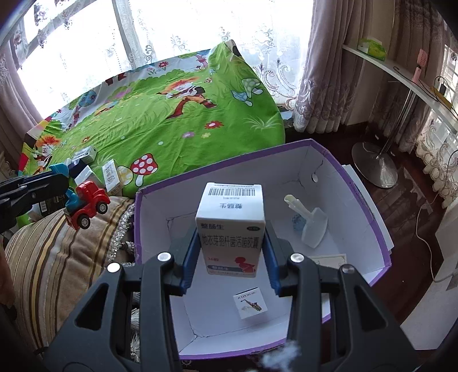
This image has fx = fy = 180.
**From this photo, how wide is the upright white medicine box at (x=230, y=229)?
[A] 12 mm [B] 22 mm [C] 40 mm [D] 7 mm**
C

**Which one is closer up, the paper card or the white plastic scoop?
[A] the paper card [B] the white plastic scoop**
A

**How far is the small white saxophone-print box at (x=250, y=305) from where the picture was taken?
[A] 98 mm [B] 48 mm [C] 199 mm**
C

